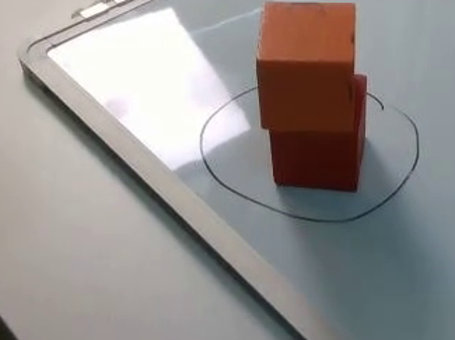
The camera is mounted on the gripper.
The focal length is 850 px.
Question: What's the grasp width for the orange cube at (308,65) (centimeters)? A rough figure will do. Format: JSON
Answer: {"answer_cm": 5}

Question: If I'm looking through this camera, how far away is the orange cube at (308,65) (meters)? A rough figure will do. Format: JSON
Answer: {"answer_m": 0.43}

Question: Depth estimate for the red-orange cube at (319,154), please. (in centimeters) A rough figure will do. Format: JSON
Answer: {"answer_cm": 48}

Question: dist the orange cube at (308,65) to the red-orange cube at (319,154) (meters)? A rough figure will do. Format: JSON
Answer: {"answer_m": 0.07}

